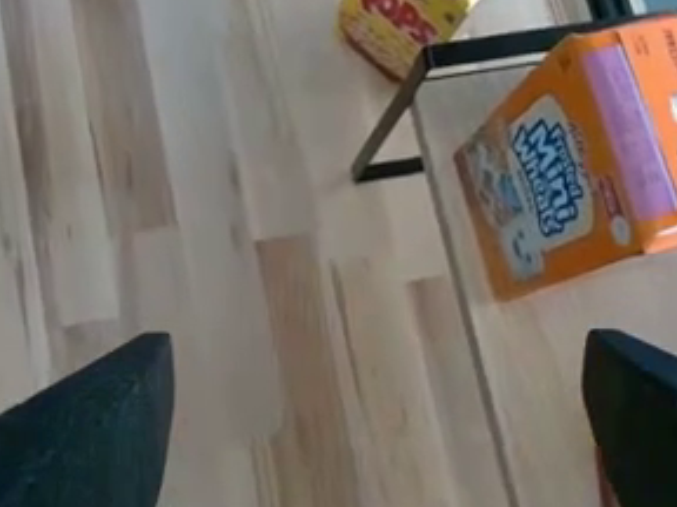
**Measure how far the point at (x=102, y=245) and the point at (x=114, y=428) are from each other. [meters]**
0.404m

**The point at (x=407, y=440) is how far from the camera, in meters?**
0.476m

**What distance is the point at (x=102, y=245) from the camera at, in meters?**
0.468m

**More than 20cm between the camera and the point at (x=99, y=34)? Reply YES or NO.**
YES

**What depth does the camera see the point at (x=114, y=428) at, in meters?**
0.083m

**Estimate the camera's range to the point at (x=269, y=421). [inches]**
18.3in

